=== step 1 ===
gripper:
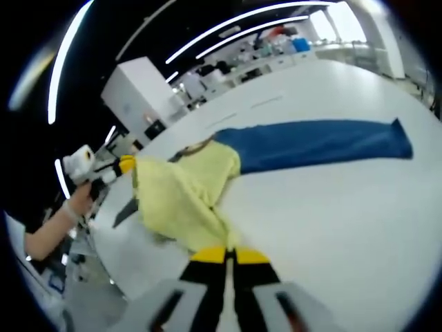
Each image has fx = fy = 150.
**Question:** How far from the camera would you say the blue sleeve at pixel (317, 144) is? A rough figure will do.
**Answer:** 18 centimeters

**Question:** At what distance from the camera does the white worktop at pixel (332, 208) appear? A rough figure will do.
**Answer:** 12 centimeters

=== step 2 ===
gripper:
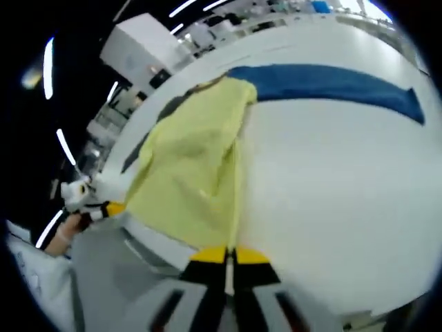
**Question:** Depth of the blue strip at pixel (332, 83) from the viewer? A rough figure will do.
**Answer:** 14 centimeters

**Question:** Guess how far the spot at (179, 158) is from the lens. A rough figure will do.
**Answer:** 23 centimeters

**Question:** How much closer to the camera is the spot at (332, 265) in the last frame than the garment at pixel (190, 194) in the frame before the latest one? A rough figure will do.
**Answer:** 12 centimeters

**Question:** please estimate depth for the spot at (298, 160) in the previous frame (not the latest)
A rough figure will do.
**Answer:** 19 centimeters

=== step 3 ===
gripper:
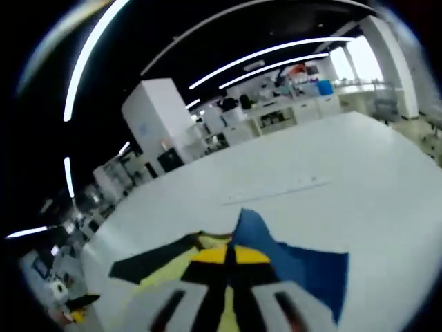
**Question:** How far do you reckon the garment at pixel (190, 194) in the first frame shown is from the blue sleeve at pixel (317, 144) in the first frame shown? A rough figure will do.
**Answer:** 20 centimeters

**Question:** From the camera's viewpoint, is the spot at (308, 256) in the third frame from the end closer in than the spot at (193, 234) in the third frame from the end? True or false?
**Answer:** true

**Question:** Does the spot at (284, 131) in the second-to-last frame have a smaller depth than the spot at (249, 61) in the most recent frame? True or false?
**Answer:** true

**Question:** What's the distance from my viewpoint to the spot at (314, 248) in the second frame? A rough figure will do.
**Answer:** 9 centimeters

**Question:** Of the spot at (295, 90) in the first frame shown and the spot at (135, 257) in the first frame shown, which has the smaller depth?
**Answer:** the spot at (135, 257) in the first frame shown

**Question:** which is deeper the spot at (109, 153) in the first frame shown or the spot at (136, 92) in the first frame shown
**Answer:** the spot at (109, 153) in the first frame shown

